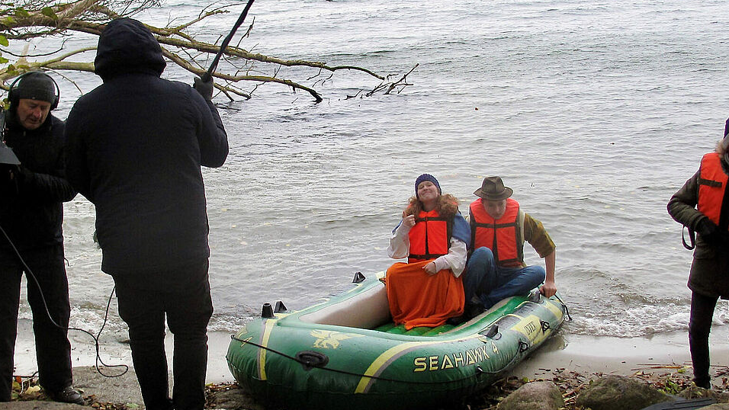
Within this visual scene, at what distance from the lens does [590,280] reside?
8815 mm

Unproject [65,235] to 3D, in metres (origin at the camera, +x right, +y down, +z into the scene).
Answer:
(-3.59, 0.36, 10.04)

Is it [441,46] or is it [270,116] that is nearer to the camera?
[270,116]

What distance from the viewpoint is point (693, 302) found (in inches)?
198

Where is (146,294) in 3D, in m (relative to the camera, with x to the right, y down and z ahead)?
(-0.89, 0.37, 3.40)

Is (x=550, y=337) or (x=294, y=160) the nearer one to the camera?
(x=550, y=337)

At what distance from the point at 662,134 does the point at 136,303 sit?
43.9 ft

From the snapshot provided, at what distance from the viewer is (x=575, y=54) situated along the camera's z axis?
74.7 feet

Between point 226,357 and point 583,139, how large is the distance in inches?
423

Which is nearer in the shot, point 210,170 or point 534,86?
point 210,170

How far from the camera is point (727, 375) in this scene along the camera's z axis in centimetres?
591

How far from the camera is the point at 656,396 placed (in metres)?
4.79

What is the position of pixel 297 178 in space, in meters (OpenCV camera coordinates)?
(-1.06, -0.42, 13.24)

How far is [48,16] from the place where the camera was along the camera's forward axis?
22.5 ft

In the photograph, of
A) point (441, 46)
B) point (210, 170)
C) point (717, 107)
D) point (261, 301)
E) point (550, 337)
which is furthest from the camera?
point (441, 46)

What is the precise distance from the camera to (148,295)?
340 cm

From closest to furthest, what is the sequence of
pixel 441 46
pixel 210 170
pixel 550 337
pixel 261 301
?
pixel 550 337 → pixel 261 301 → pixel 210 170 → pixel 441 46

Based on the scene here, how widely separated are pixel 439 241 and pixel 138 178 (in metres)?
3.25

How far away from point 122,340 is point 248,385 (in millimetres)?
2110

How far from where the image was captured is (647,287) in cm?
853

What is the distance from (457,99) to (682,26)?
11.3 meters

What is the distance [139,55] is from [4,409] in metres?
1.93

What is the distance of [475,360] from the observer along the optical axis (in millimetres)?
5501
